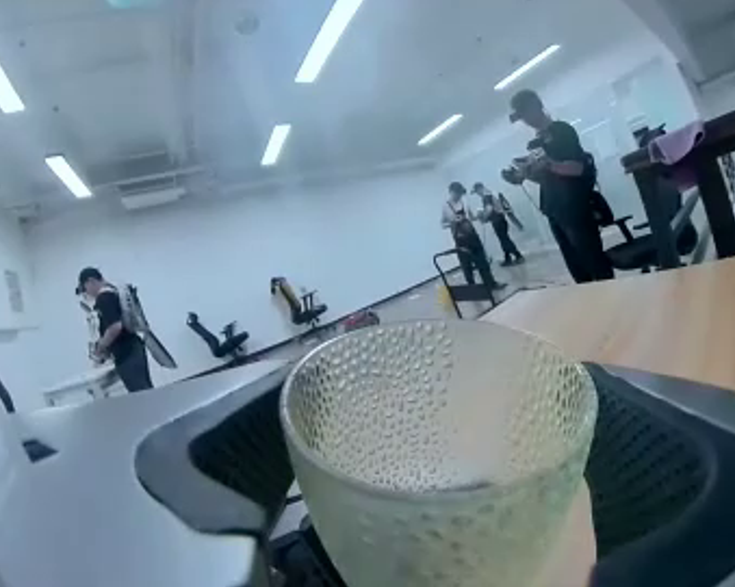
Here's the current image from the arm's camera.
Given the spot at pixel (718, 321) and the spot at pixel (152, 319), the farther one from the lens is the spot at pixel (152, 319).
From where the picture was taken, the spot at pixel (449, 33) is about 10.8 feet away.
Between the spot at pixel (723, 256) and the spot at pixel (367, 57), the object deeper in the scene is the spot at pixel (367, 57).
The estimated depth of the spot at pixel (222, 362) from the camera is 18.5 feet.
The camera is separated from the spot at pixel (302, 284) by 19.9 feet.
